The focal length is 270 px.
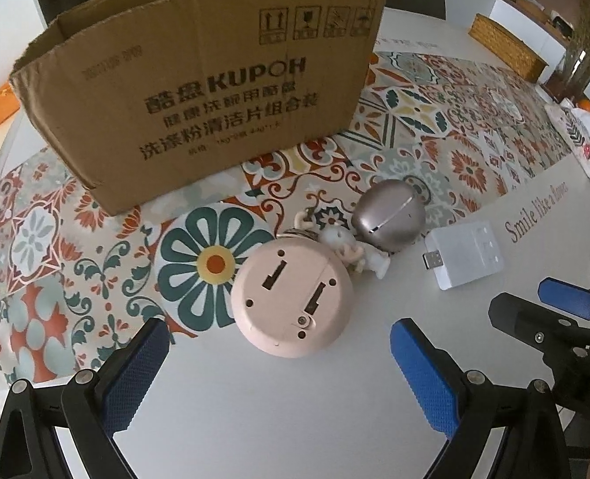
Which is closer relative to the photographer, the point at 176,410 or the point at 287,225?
the point at 176,410

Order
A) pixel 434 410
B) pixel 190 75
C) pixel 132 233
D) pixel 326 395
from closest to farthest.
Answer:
1. pixel 434 410
2. pixel 190 75
3. pixel 326 395
4. pixel 132 233

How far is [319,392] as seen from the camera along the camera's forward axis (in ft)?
0.50

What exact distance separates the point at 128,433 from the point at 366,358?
0.18 metres

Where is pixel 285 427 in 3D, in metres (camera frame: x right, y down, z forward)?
(-0.005, 0.119, 0.142)

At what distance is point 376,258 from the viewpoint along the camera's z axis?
0.560 feet

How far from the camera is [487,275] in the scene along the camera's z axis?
183 millimetres

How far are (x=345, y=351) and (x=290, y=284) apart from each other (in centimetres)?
6.4

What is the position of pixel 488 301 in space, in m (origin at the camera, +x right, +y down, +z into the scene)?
(0.170, 0.053, 0.188)

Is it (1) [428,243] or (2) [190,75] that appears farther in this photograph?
(1) [428,243]

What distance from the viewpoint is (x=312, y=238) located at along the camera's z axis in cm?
16.8

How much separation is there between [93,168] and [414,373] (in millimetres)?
205

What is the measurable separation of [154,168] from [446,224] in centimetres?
24.0

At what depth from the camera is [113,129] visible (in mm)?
123

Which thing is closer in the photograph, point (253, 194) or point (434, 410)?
point (434, 410)

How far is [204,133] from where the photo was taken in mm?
167

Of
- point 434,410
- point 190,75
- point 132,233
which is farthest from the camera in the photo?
point 132,233

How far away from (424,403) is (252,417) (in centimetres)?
11.6

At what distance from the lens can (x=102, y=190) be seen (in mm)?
155

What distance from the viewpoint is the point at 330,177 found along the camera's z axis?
0.22 m

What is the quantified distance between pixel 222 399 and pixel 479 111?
1.551 ft

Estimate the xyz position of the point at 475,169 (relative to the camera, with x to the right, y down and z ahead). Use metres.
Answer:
(0.206, -0.079, 0.251)

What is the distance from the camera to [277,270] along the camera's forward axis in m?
0.15
